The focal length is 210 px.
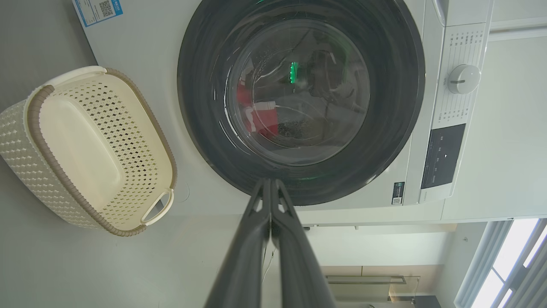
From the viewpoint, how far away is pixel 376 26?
349 mm

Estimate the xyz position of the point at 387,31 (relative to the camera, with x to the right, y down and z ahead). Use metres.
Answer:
(0.194, -0.232, 0.348)

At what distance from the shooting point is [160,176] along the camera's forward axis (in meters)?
0.499

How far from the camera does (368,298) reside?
12.351ft

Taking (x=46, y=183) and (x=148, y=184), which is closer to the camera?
(x=46, y=183)

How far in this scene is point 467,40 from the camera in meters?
0.363

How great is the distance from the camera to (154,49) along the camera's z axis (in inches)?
15.90

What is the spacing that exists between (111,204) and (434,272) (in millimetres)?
4603

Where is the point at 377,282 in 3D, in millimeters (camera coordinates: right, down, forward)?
(1820, 2077, 3618)

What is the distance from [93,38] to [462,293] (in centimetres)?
452.5

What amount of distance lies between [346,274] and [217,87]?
411.7 cm

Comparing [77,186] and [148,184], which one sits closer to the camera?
[77,186]

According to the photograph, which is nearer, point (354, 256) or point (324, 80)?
point (324, 80)

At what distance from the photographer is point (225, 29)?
0.370 m

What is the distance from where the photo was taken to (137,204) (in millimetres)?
468

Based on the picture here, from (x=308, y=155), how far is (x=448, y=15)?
14.46 inches

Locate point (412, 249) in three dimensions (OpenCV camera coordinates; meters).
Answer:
(2.199, 1.338, 3.265)

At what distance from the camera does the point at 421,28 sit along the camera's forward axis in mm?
361

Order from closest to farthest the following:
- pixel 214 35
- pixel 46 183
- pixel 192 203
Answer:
pixel 46 183
pixel 214 35
pixel 192 203

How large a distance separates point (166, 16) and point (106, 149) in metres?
0.315

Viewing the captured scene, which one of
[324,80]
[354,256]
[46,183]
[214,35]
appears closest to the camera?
[46,183]

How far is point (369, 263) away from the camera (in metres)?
3.507

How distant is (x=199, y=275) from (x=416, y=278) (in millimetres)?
4135
